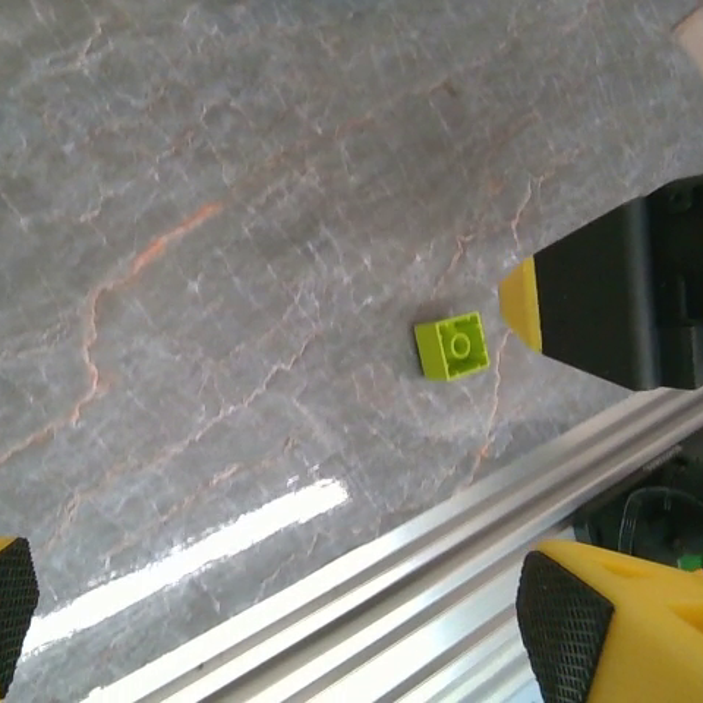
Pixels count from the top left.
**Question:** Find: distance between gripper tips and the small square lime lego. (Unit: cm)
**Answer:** Approx. 24.2 centimeters

